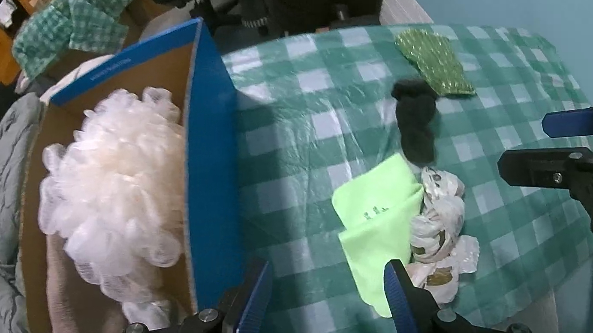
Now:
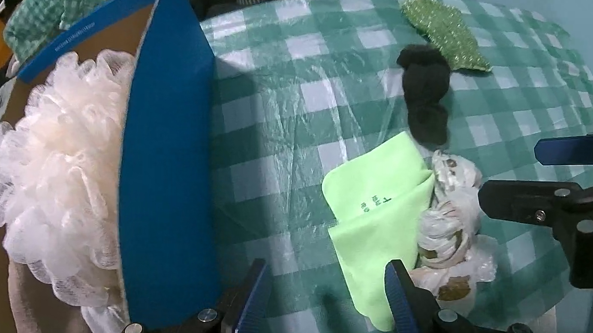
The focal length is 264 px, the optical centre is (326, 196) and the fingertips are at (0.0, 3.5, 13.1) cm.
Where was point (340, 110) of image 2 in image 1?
[345, 137]
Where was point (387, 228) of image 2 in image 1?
[386, 232]
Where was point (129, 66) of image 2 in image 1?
[168, 101]
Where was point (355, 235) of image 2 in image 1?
[359, 238]
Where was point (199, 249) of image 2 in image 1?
[233, 252]
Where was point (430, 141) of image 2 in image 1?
[419, 160]
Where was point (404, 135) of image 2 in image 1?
[398, 156]
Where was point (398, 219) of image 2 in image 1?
[394, 225]
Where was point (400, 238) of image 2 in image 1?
[397, 240]
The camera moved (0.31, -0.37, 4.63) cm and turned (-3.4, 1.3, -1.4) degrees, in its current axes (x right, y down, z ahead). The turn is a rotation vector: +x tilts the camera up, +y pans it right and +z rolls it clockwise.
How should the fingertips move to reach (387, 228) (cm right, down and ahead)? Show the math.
In image 1: (386, 232)
Lens distortion: too large to triangulate
Depth ~ 17.7 cm
Right of the camera = (x - centre x) * depth / focal length = (387 - 326) * 17.7 / 264 = 4.1 cm
Down from the camera = (y - centre y) * depth / focal length = (228 - 196) * 17.7 / 264 = 2.1 cm
From the fingertips = (right, down, depth) - fingertips = (4.1, 2.1, 17.7) - (0.0, 3.5, 13.1) = (4.1, -1.4, 4.6) cm
Between the fingers? no
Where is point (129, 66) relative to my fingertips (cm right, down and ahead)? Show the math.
In image 1: (168, 101)
Lens distortion: too large to triangulate
Depth ~ 13.1 cm
Right of the camera ~ -13.9 cm
Down from the camera ~ -9.2 cm
From the fingertips = (right, down, depth) - fingertips = (-13.9, -9.2, 13.1) - (0.0, 3.5, 13.1) = (-13.9, -12.7, 0.0) cm
Between the fingers? no
